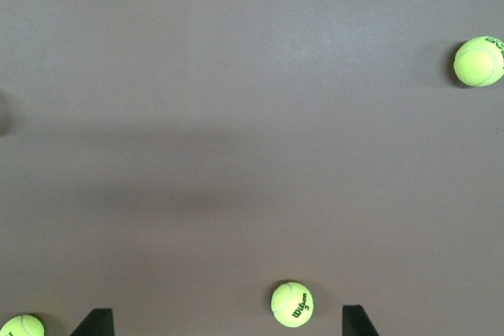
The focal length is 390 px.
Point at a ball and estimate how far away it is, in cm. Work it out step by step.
Position in the image: (483, 58)
Edges: (481, 36), (481, 86)
Span in the image = 86 − 36 = 50 px
Actual span ≈ 6.5 cm
Depth = focal length × actual span ÷ span in the image = 390 × 6.5 ÷ 50 = 50.7 cm
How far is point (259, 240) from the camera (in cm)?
63.8
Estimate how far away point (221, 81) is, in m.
0.58
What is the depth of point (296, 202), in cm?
62.1
